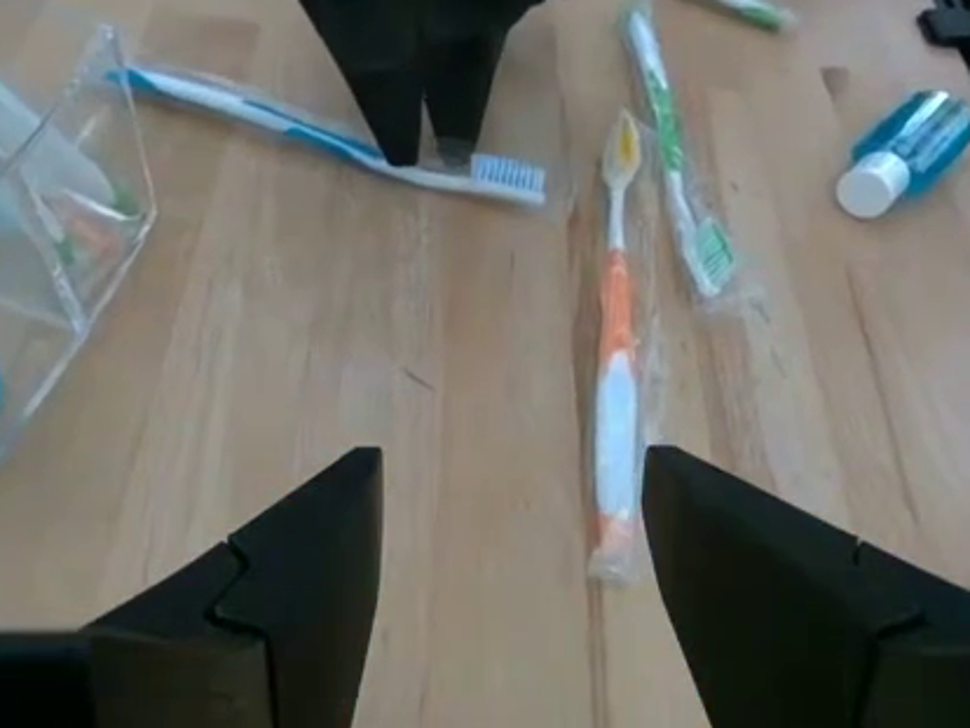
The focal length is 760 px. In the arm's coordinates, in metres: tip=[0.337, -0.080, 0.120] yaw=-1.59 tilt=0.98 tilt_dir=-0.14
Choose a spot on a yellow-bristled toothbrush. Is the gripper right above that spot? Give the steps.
Yellow-bristled toothbrush: at (617, 389)
Where the gripper would land: (403, 662)
Gap right in the image: about 0.069 m
Gap up in the image: about 0.086 m
Image right, in the arm's axes = (cos(yaw), sin(yaw)) = (cos(-1.59), sin(-1.59)) = (-0.019, -1.000)
Image up, in the arm's axes = (-sin(yaw), cos(yaw)) = (1.000, -0.019)
Move = gap right * image right + gap up * image up = 0.069 * (-0.019, -1.000) + 0.086 * (1.000, -0.019) = (0.085, -0.071) m
New position = tip + move = (0.337, -0.080) + (0.085, -0.071) = (0.422, -0.151) m
Distance to move = sqrt(0.085^2 + (-0.071)^2) = 0.111 m
Lined up (within 0.02 m)? 0.111 >= 0.02, so no
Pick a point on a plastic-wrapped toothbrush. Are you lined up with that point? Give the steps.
Plastic-wrapped toothbrush: at (701, 237)
Where the gripper would land: (403, 662)
Gap right in the image: about 0.116 m
Gap up in the image: about 0.162 m
Image right, in the arm's axes = (cos(yaw), sin(yaw)) = (cos(-1.59), sin(-1.59)) = (-0.019, -1.000)
Image up, in the arm's axes = (-sin(yaw), cos(yaw)) = (1.000, -0.019)
Move = gap right * image right + gap up * image up = 0.116 * (-0.019, -1.000) + 0.162 * (1.000, -0.019) = (0.160, -0.119) m
New position = tip + move = (0.337, -0.080) + (0.160, -0.119) = (0.497, -0.199) m
Distance to move = sqrt(0.160^2 + (-0.119)^2) = 0.199 m
Lined up (within 0.02 m)? 0.199 >= 0.02, so no
